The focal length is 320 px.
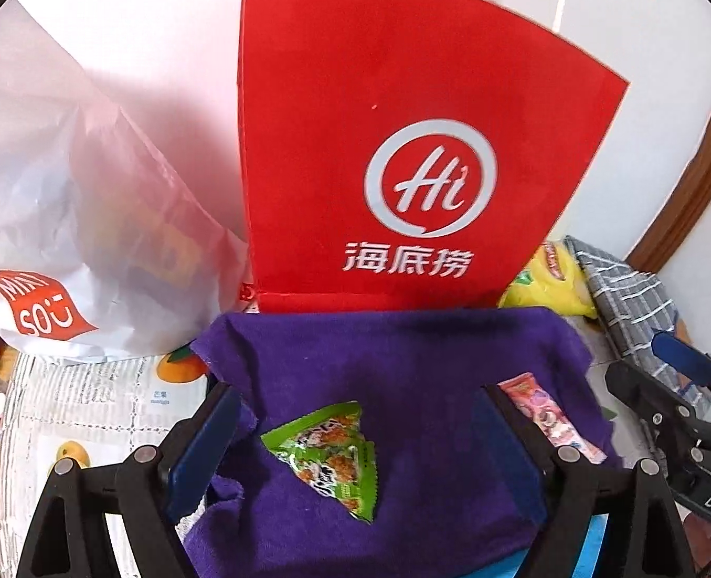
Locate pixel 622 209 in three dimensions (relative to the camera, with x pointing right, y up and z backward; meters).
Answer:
(0.432, 0.134, -0.379)

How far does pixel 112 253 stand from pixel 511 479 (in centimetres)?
20.9

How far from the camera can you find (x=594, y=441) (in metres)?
0.205

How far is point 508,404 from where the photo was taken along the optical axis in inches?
3.55

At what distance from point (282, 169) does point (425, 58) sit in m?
0.096

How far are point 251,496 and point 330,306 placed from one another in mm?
158

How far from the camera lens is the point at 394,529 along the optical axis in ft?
0.583

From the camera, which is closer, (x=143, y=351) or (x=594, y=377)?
(x=143, y=351)

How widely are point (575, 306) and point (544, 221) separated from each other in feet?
0.621

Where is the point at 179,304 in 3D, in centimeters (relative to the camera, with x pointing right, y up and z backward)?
(-12.7, -1.0, -21.0)

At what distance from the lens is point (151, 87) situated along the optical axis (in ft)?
0.593

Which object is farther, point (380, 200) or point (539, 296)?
point (539, 296)

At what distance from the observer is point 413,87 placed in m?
0.138

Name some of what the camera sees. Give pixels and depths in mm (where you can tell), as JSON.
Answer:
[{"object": "bar", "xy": [546, 418], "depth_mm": 228}, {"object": "purple cloth", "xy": [404, 350], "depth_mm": 278}, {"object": "green triangular snack packet", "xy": [331, 455], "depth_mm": 171}, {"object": "white plastic bag", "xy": [48, 198]}]

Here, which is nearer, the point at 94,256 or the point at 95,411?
the point at 94,256

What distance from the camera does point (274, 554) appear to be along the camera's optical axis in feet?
0.504

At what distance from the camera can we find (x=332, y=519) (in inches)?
7.07

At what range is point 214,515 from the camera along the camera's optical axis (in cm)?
14.2
